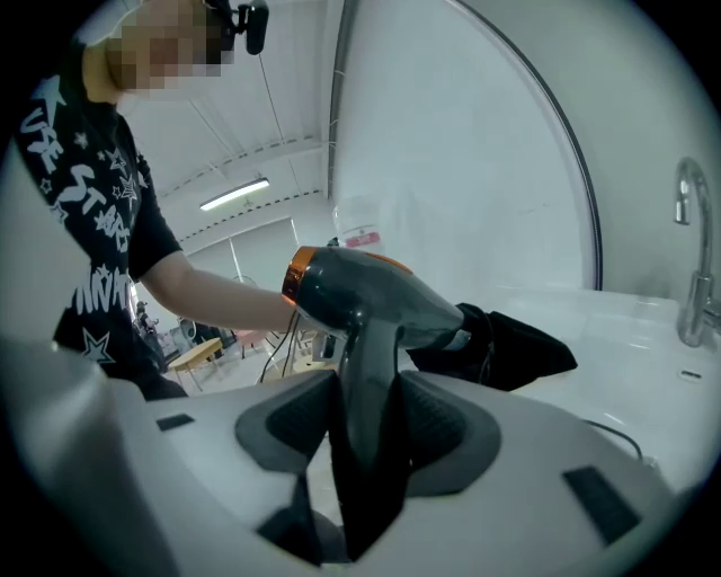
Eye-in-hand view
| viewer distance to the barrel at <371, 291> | 0.12 m. |
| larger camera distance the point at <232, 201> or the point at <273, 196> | The point at <273, 196>. |
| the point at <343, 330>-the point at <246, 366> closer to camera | The point at <343, 330>. |
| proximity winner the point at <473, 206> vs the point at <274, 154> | The point at <473, 206>. |
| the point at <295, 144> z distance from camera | 1.93 m. |
